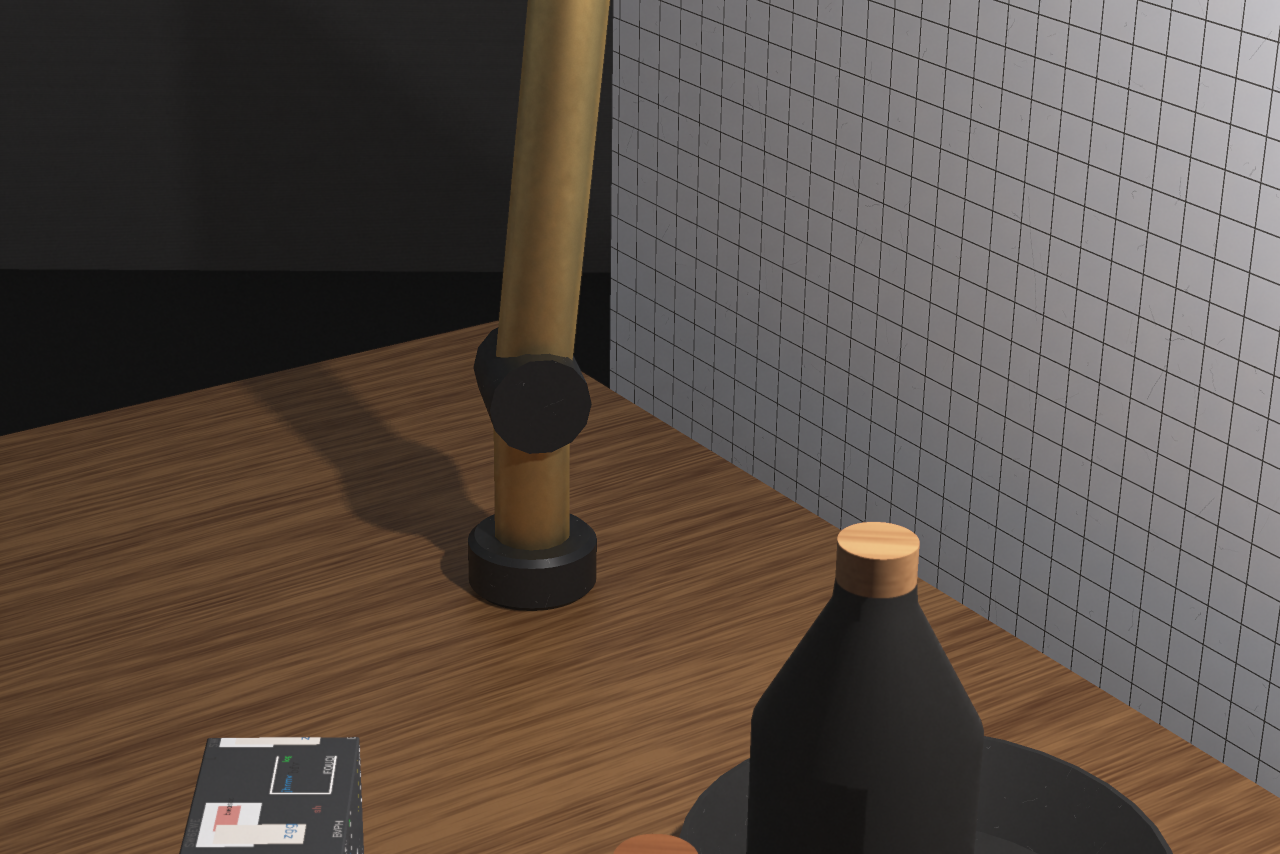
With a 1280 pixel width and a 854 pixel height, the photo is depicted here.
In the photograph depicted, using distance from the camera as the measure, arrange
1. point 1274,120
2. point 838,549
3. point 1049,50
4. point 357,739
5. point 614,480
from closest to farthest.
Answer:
1. point 838,549
2. point 357,739
3. point 1274,120
4. point 1049,50
5. point 614,480

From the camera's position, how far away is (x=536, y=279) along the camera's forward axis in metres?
1.409

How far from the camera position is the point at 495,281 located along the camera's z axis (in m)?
4.517

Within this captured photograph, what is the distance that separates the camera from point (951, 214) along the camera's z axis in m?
1.601

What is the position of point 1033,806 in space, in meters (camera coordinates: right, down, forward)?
(0.203, 0.195, 1.253)

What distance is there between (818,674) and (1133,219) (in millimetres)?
649

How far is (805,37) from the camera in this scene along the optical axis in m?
1.690

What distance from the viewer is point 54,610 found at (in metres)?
1.475

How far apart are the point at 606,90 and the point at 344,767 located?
3520 mm

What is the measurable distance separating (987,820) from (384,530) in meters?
0.487

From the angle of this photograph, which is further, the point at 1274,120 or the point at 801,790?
the point at 1274,120

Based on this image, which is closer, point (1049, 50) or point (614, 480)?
point (1049, 50)

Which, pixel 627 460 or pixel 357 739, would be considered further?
pixel 627 460

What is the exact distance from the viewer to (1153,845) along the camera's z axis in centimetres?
118.9

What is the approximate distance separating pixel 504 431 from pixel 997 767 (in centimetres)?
35.8

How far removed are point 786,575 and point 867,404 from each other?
0.235m

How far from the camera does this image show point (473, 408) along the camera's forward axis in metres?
1.757

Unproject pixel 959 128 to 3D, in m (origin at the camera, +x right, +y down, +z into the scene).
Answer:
(0.207, -0.193, 1.575)

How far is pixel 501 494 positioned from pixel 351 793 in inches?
20.39

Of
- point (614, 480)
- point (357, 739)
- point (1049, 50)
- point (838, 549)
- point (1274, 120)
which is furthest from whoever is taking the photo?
point (614, 480)

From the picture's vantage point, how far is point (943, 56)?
5.159 feet

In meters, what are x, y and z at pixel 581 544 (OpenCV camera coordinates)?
(-0.036, 0.072, 1.487)

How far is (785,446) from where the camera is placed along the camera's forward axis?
5.977 feet
